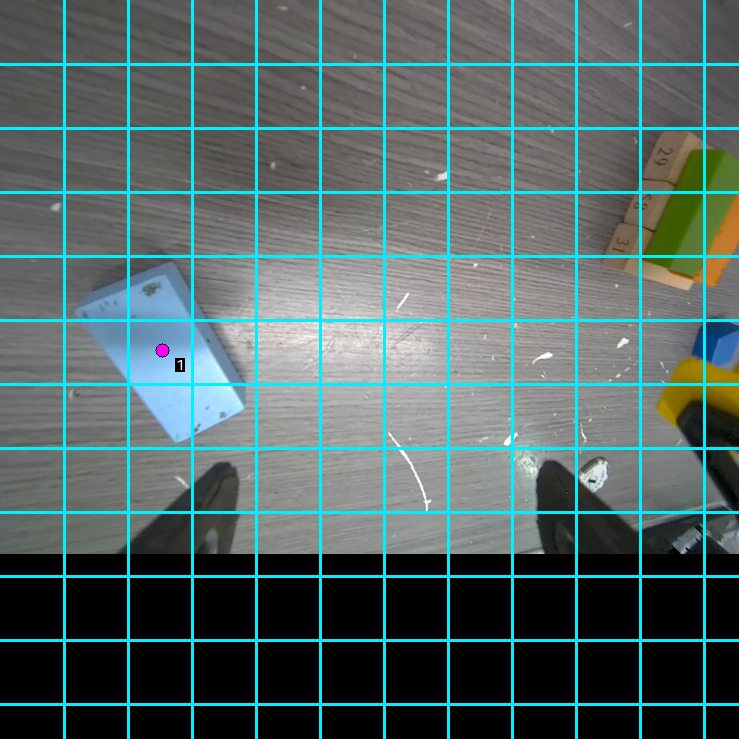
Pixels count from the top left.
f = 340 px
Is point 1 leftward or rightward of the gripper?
left

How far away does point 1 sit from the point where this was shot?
121 mm

